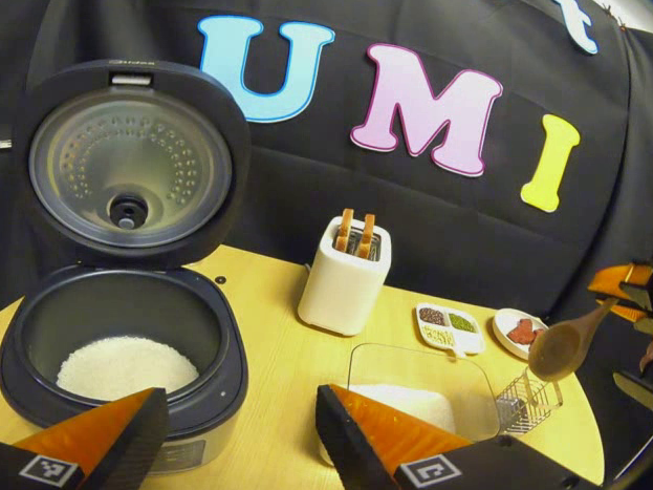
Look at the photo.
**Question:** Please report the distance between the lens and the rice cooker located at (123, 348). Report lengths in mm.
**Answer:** roughly 328 mm

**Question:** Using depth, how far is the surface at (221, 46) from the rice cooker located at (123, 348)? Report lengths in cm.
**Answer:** roughly 75.3 cm

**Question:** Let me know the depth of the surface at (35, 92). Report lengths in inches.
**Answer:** roughly 6.5 in

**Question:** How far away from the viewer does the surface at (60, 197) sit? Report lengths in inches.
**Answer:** roughly 10.2 in

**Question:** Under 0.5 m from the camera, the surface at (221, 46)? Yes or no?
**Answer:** no

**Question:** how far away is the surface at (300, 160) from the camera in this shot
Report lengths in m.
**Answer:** roughly 0.753 m

